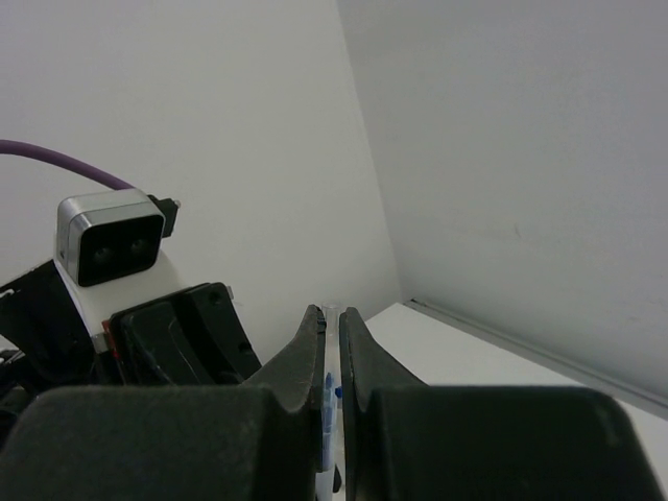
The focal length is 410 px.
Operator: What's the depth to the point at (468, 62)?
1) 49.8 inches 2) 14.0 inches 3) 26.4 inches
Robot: 3
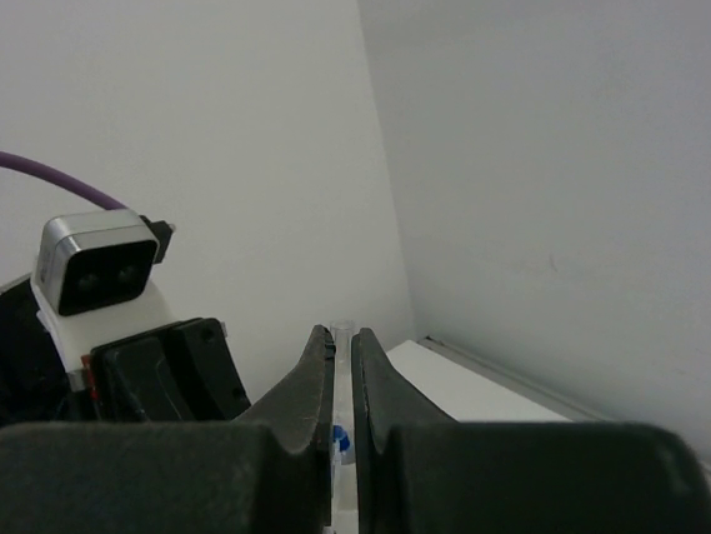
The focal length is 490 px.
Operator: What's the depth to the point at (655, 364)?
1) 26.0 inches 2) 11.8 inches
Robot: 1
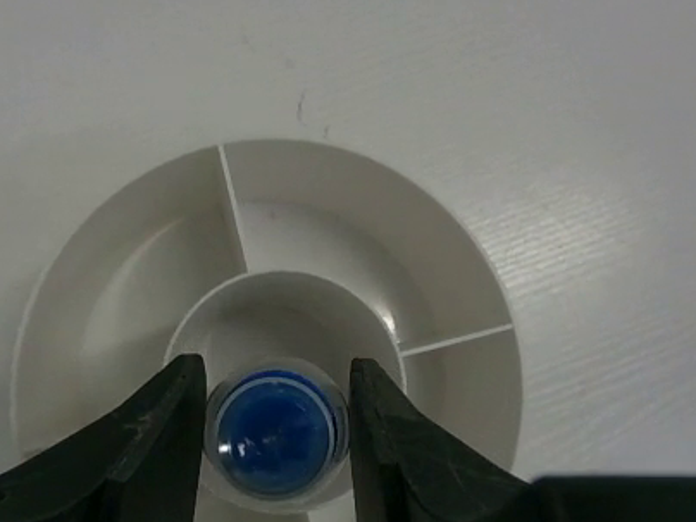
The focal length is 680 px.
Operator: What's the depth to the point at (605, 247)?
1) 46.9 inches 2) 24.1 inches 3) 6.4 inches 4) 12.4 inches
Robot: 4
